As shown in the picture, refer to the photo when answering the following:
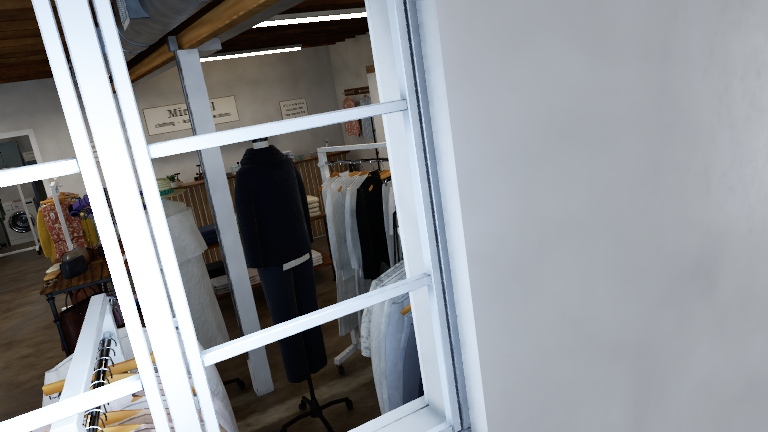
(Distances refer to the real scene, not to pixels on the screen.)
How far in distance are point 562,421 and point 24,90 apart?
928.0 cm

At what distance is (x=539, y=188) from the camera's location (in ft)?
3.157

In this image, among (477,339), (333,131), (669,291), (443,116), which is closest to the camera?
(443,116)

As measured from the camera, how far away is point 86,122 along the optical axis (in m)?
8.513

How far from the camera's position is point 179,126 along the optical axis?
30.087 ft

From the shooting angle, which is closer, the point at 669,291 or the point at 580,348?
the point at 580,348

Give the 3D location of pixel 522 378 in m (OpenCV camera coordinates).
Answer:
(0.256, 0.300, 1.007)

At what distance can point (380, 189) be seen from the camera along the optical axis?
3632mm

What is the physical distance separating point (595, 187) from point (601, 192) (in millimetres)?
21

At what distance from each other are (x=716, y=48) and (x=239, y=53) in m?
8.036

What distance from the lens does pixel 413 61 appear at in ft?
2.839

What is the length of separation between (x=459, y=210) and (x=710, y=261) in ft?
2.420

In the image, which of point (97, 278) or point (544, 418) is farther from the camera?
point (97, 278)

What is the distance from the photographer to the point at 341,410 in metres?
3.679

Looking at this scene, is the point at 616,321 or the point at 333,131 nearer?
the point at 616,321

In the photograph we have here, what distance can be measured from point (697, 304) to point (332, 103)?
31.688 feet

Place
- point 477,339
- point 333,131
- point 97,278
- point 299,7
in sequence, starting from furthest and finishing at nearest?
point 333,131 > point 299,7 > point 97,278 > point 477,339

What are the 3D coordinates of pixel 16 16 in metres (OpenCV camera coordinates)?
(-2.487, -1.350, 3.693)

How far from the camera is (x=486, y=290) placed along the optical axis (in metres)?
0.935

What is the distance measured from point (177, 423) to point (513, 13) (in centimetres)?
80.0

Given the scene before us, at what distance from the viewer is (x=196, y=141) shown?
72.0 centimetres

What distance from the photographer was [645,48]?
3.436ft

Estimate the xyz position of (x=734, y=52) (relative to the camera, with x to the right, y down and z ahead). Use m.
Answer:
(0.764, -0.356, 1.190)
